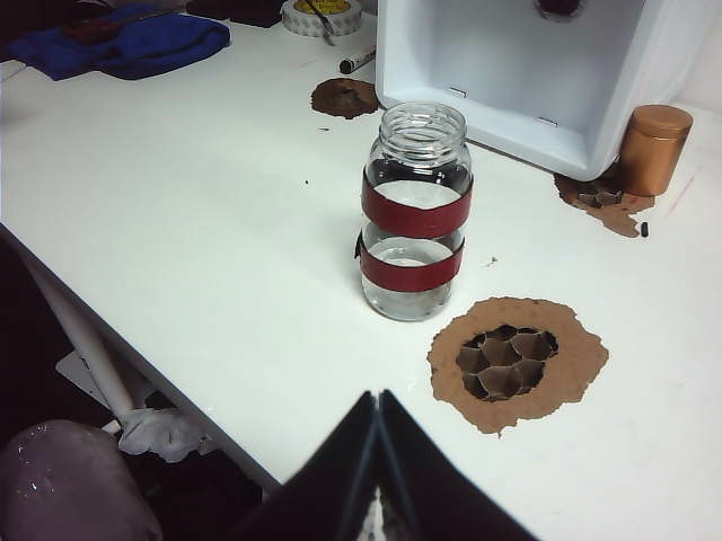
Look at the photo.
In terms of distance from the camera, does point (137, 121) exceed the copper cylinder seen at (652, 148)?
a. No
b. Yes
b. Yes
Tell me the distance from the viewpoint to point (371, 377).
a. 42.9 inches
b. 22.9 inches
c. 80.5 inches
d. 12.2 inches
d. 12.2 inches
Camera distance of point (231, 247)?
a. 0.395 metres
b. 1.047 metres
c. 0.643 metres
a. 0.395 metres
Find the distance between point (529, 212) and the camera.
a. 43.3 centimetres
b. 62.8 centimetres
a. 43.3 centimetres
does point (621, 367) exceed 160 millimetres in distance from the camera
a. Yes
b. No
a. Yes
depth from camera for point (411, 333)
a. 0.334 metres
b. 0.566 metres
a. 0.334 metres
